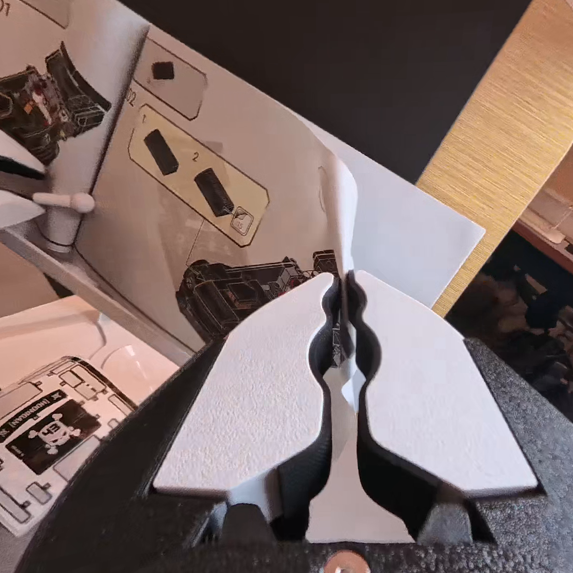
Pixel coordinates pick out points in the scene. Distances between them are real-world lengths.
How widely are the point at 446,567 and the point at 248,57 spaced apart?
20.1 centimetres

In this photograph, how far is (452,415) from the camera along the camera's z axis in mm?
71

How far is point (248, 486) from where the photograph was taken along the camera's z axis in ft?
0.212

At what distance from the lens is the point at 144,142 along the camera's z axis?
198mm

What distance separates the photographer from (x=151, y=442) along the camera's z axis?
0.075 meters

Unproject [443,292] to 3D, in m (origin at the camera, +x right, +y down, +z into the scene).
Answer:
(0.077, 0.003, 0.180)

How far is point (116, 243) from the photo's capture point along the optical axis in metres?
0.215

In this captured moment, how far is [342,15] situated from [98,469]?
18.6cm

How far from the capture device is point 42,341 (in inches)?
14.82

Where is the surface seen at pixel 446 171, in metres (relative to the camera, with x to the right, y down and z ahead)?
(0.074, -0.051, 0.170)

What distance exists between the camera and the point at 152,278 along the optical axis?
20.6 centimetres

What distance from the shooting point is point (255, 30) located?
0.184 metres

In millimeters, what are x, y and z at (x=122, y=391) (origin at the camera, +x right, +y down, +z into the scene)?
(-132, 89, 351)

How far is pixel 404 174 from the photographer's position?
175 mm

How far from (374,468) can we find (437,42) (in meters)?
0.170

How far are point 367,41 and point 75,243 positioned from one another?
7.02 inches

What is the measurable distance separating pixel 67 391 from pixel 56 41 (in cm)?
24.3
